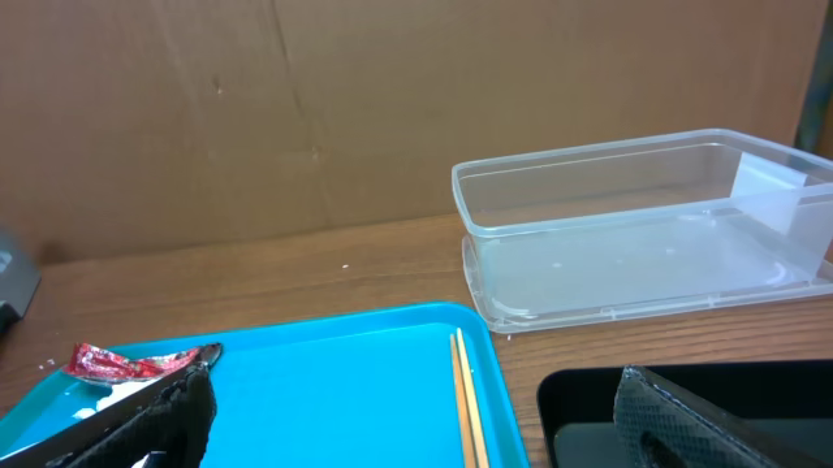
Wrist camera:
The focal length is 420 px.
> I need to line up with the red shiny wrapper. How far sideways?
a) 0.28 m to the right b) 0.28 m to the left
b)
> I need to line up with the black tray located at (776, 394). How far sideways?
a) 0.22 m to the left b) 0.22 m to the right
b)
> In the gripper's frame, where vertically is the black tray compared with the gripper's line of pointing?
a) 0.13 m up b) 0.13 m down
b)
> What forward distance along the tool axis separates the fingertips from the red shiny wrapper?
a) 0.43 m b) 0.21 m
b)
